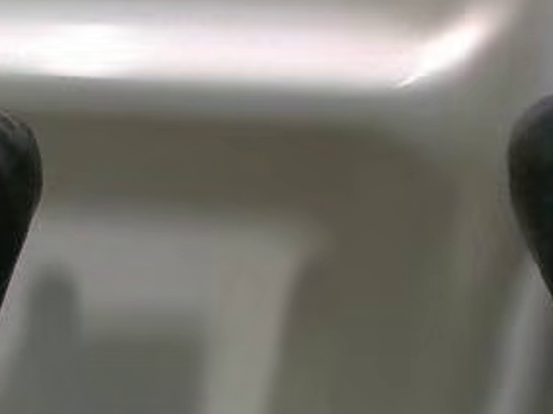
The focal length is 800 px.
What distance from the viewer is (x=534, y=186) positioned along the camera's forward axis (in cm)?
9.4

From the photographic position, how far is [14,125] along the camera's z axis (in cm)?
9.6

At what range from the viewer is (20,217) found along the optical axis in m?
0.092

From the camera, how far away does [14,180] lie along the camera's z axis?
0.088 m
